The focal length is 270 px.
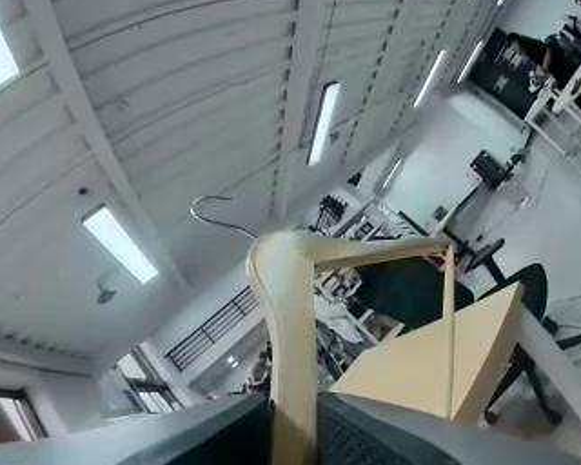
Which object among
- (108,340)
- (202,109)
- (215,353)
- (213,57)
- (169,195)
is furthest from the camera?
(215,353)

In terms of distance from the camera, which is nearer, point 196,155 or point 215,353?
point 196,155

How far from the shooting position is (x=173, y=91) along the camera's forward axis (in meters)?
1.86

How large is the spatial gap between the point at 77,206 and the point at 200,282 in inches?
91.53

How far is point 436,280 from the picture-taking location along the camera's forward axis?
136.4cm

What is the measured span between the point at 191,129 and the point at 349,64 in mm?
2227

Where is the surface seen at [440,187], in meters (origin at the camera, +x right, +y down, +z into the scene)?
(2.395, -0.745, 4.105)

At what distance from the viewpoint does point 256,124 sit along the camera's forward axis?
284.0 cm

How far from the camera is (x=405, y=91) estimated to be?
14.079 ft

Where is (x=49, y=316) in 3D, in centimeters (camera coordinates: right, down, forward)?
(-245.7, 80.8, 218.2)

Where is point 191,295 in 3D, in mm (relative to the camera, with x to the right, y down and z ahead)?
(-1453, 903, 3815)

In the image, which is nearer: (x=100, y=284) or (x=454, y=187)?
(x=100, y=284)

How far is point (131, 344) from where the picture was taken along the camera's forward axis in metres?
3.37

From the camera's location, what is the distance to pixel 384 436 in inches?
2.51

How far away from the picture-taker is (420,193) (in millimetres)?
4216

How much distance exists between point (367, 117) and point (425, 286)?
375.7 centimetres

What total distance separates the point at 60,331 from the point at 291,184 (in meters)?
3.44

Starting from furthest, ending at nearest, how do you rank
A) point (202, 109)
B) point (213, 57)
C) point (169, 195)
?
point (169, 195), point (202, 109), point (213, 57)

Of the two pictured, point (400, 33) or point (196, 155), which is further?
point (400, 33)

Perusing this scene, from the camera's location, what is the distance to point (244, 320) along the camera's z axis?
4.14 metres

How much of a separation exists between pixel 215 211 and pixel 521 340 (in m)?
3.27

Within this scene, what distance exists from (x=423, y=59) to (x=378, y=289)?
4.64 m

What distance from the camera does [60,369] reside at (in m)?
2.36
